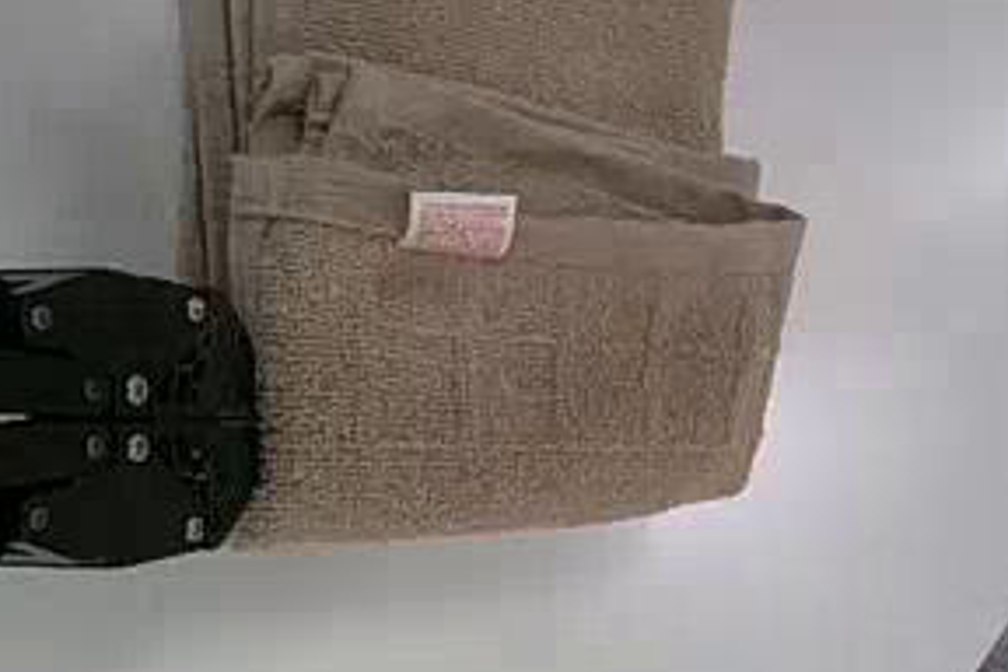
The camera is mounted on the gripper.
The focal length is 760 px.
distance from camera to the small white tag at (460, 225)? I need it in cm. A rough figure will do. 19 cm.
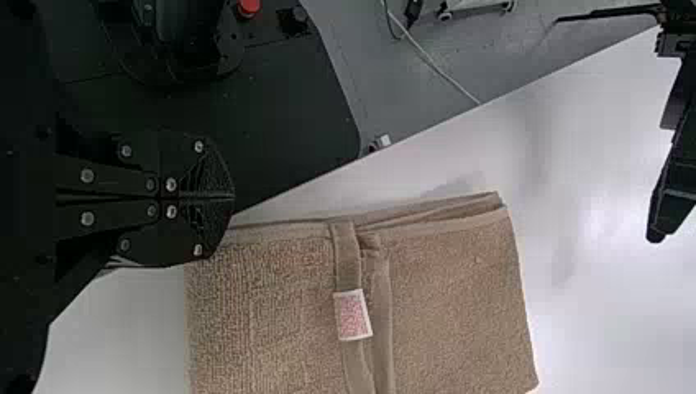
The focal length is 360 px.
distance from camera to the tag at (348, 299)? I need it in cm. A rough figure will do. 22 cm.
